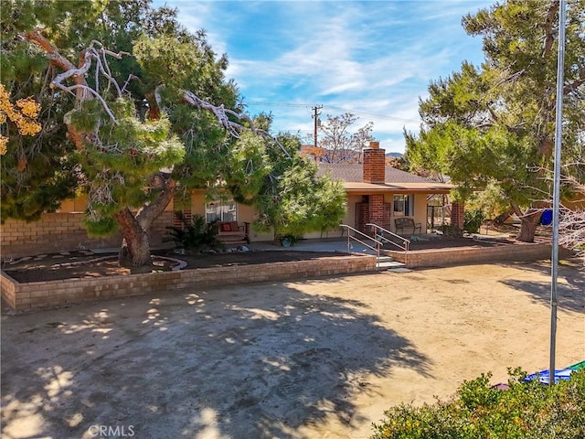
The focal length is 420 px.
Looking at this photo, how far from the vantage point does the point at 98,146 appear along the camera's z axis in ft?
25.4

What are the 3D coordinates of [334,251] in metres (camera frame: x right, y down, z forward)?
(1.52, 1.18, 15.45)

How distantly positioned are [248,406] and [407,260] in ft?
34.3

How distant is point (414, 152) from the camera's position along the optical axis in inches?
717

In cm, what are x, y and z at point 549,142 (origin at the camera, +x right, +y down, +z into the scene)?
(970, -291, 1596)

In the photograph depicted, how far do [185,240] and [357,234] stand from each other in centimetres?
826

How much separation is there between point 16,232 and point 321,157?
92.7 ft

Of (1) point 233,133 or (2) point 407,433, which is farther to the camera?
(1) point 233,133

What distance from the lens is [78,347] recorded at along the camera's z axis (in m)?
7.01

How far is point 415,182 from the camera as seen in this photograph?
21734 mm

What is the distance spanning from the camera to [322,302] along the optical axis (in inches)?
401

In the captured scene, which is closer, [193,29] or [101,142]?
[101,142]

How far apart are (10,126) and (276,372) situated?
7.43 metres

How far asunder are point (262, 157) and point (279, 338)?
413 cm

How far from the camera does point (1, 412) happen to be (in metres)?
4.98

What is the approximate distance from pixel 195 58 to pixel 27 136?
14.0ft

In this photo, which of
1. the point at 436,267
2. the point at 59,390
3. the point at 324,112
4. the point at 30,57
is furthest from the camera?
the point at 324,112

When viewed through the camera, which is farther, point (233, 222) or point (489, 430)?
point (233, 222)

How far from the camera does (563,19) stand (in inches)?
194

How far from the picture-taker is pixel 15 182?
10.0 meters

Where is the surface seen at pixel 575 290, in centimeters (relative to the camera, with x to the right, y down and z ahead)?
(809, 203, 1210)

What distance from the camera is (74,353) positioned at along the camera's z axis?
22.1ft

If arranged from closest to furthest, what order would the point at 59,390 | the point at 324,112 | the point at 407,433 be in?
the point at 407,433, the point at 59,390, the point at 324,112
